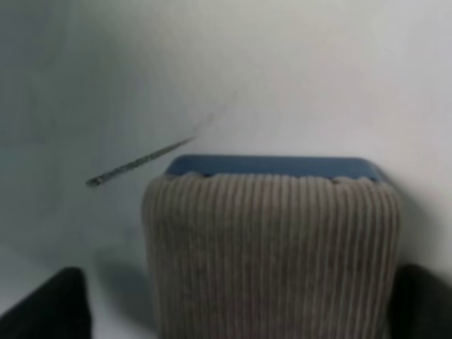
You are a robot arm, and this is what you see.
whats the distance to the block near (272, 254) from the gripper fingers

3 cm.

